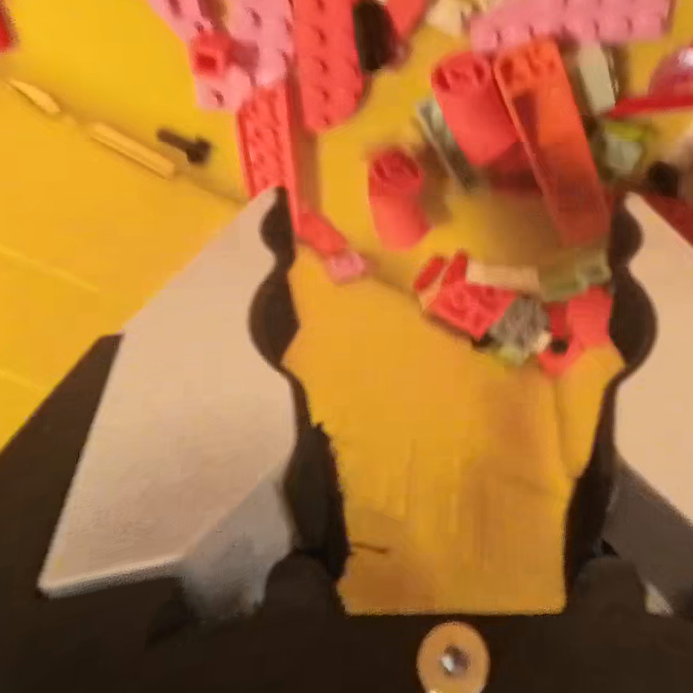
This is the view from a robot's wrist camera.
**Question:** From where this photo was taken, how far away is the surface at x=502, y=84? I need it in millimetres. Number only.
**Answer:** 132

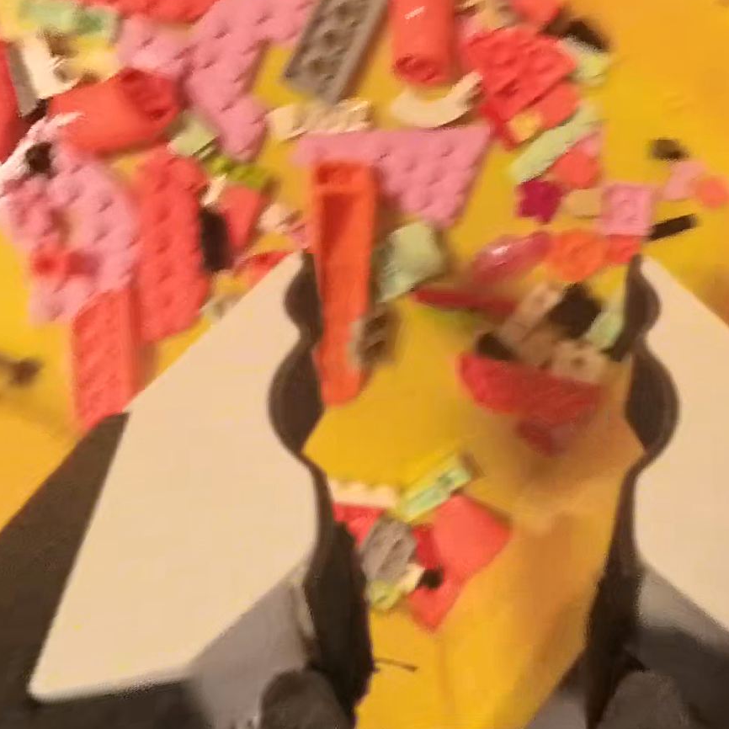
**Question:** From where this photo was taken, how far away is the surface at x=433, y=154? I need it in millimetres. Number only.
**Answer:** 189

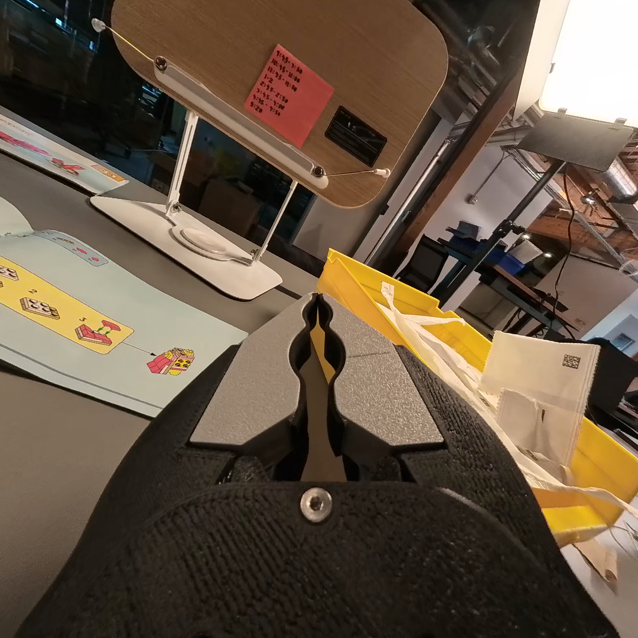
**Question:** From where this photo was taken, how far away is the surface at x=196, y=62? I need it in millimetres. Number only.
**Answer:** 296

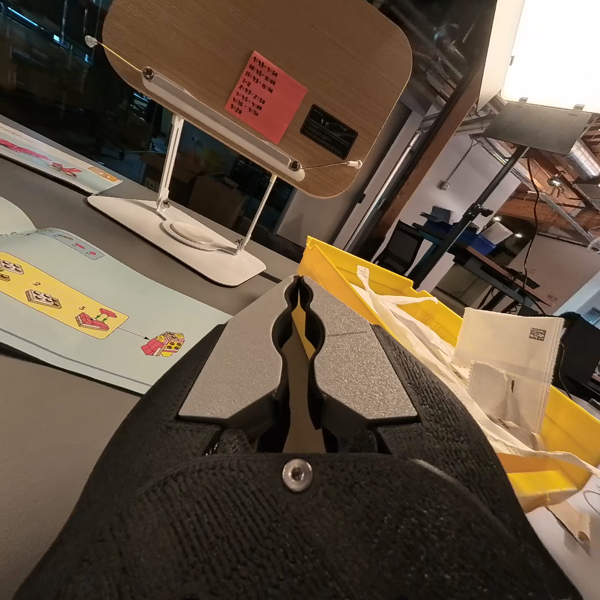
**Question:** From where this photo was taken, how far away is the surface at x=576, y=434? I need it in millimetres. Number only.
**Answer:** 224

